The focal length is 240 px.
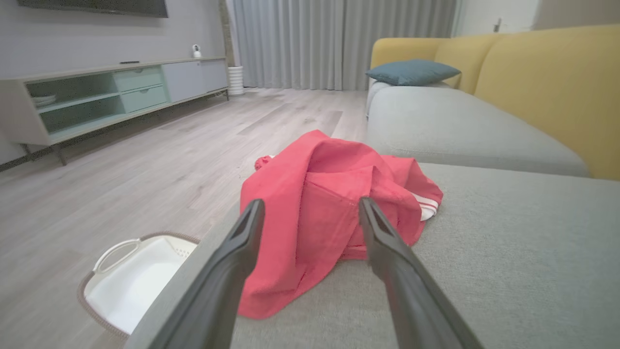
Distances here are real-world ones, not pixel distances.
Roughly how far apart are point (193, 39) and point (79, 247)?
278.4cm

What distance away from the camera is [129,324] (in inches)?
17.31

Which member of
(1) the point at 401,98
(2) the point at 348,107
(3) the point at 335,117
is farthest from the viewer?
(2) the point at 348,107

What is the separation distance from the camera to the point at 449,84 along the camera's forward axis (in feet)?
5.822

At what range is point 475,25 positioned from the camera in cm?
221.3

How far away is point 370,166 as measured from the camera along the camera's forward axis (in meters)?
0.269

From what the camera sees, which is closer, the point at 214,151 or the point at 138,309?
the point at 138,309

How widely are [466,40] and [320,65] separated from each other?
2.227 meters

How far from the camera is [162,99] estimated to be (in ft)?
6.633

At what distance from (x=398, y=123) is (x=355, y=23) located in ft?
10.483

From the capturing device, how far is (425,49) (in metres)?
2.438

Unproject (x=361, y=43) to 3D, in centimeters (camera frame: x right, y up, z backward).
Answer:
(72.5, 201.3, -333.0)

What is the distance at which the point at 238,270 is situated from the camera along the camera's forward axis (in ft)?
0.246

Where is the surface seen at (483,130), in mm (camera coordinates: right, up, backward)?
(514, 164, -689)

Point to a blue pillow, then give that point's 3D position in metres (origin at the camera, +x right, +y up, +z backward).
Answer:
[411,71], at (0.678, 0.755, -1.559)

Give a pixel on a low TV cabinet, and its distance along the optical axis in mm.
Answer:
(96,96), 1537 mm

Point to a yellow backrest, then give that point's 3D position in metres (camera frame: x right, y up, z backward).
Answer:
(557, 87), at (0.845, 0.334, -0.760)

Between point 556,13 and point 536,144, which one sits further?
point 556,13

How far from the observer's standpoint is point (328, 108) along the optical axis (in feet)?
8.285

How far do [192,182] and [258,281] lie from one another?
1126 mm
